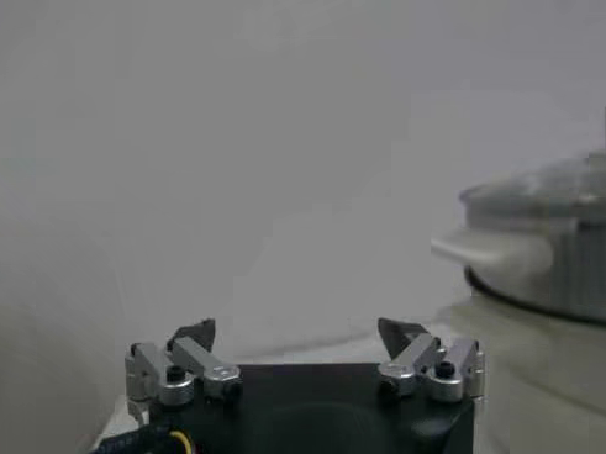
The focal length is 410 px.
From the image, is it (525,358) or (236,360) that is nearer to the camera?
(525,358)

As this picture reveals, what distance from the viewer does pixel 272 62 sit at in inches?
22.46

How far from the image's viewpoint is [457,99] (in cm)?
61.7

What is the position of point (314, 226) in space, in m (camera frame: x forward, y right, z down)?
(0.604, 0.015, -0.001)

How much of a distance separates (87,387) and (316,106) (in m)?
0.533

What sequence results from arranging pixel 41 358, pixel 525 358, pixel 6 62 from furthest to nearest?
pixel 41 358 > pixel 6 62 > pixel 525 358

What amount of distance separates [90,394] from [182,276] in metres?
0.223

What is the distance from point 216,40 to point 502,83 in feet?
1.403

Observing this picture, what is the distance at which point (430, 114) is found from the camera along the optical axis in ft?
2.012

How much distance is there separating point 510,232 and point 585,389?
0.102 meters

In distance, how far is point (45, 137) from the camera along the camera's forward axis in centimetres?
53.6

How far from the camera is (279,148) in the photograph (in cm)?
58.5

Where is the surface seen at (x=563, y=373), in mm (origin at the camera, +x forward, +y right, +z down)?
(260, 162, 91)

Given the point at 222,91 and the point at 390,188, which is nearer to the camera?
the point at 222,91

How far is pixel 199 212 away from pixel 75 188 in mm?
175

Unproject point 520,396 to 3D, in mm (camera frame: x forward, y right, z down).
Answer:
(300, 156, 122)

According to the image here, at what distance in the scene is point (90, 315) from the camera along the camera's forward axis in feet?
1.861

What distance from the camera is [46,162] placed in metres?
0.539

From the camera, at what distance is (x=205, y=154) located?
0.571m

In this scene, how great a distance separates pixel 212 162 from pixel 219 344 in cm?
27.1

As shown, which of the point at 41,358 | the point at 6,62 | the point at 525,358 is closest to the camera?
the point at 525,358

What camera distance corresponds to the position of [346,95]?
0.591 m
